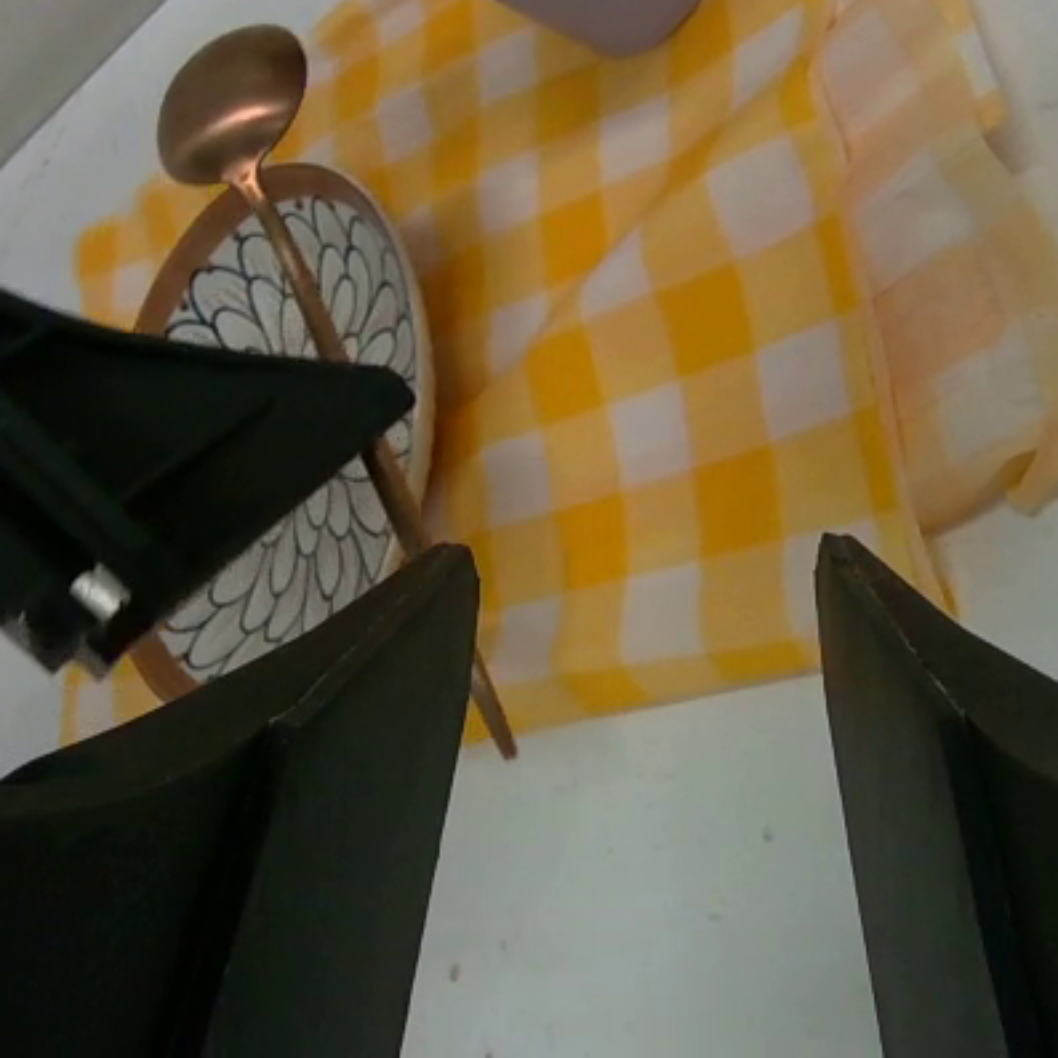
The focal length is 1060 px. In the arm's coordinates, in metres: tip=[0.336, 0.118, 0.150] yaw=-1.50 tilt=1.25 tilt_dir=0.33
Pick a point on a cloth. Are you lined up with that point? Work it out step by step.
Cloth: pixel (744, 286)
Spot straight below the gripper: (994, 623)
Gap right in the picture: about -0.050 m
Gap up in the picture: about 0.090 m
Picture right, in the arm's axes = (cos(yaw), sin(yaw)) = (cos(-1.50), sin(-1.50)) = (0.071, -0.997)
Picture up, in the arm's axes = (-sin(yaw), cos(yaw)) = (0.997, 0.071)
Move = gap right * picture right + gap up * picture up = -0.050 * (0.071, -0.997) + 0.090 * (0.997, 0.071) = (0.086, 0.056) m
New position = tip + move = (0.336, 0.118) + (0.086, 0.056) = (0.422, 0.174) m
Length of the move = sqrt(0.086^2 + 0.056^2) = 0.103 m
Lined up (within 0.02 m)? 0.103 >= 0.02, so no
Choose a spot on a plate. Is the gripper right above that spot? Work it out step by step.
Plate: pixel (217, 297)
Spot straight below the gripper: (994, 623)
Gap right in the picture: about -0.301 m
Gap up in the picture: about 0.151 m
Picture right, in the arm's axes = (cos(yaw), sin(yaw)) = (cos(-1.50), sin(-1.50)) = (0.071, -0.997)
Picture up, in the arm's axes = (-sin(yaw), cos(yaw)) = (0.997, 0.071)
Move = gap right * picture right + gap up * picture up = -0.301 * (0.071, -0.997) + 0.151 * (0.997, 0.071) = (0.129, 0.311) m
New position = tip + move = (0.336, 0.118) + (0.129, 0.311) = (0.465, 0.429) m
Length of the move = sqrt(0.129^2 + 0.311^2) = 0.337 m
Lined up (within 0.02 m)? 0.337 >= 0.02, so no
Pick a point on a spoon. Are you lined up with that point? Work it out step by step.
Spoon: pixel (230, 105)
Spot straight below the gripper: (994, 623)
Gap right in the picture: about -0.145 m
Gap up in the picture: about 0.136 m
Picture right, in the arm's axes = (cos(yaw), sin(yaw)) = (cos(-1.50), sin(-1.50)) = (0.071, -0.997)
Picture up, in the arm's axes = (-sin(yaw), cos(yaw)) = (0.997, 0.071)
Move = gap right * picture right + gap up * picture up = -0.145 * (0.071, -0.997) + 0.136 * (0.997, 0.071) = (0.125, 0.154) m
New position = tip + move = (0.336, 0.118) + (0.125, 0.154) = (0.461, 0.272) m
Length of the move = sqrt(0.125^2 + 0.154^2) = 0.198 m
Lined up (within 0.02 m)? 0.198 >= 0.02, so no
